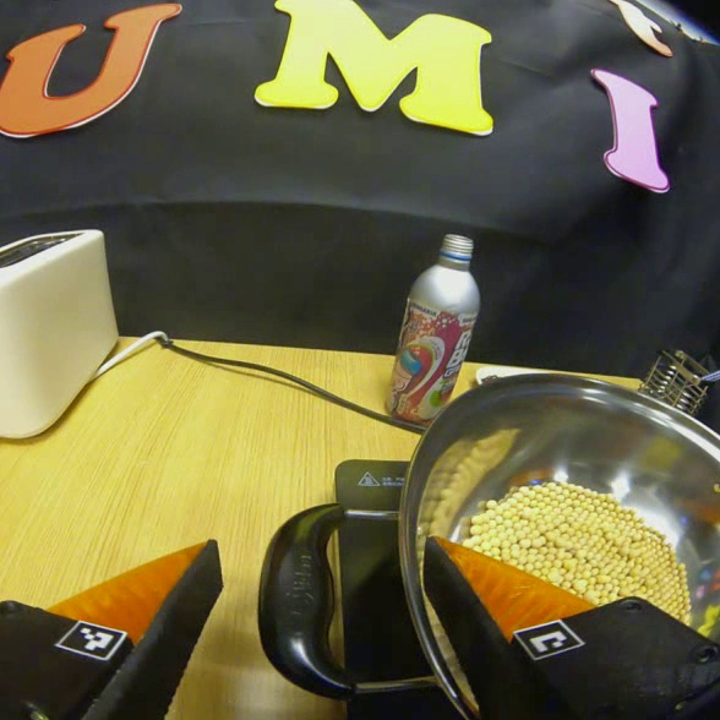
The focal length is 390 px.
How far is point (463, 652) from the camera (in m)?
0.086
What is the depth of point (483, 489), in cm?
23.9
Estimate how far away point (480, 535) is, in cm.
21.3
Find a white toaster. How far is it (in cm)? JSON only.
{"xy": [15, 314], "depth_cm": 22.5}
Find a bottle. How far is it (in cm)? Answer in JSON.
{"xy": [445, 295], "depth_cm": 28.8}
